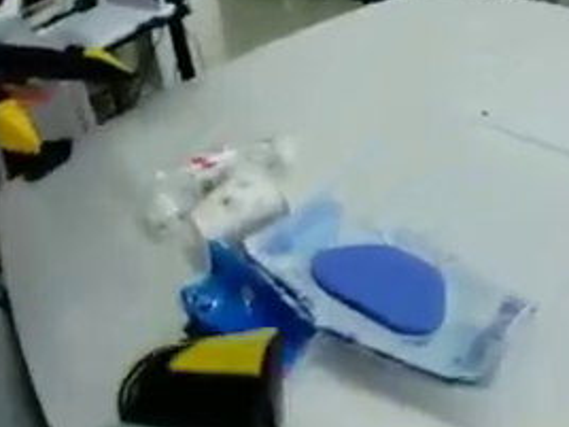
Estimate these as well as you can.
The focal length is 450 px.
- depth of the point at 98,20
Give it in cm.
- The depth is 75.2 cm.
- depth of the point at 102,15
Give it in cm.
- The depth is 77.9 cm.
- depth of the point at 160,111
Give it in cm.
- The depth is 71.8 cm.
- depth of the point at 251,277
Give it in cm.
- The depth is 35.2 cm.
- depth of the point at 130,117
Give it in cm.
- The depth is 72.8 cm.
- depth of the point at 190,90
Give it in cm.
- The depth is 76.1 cm.
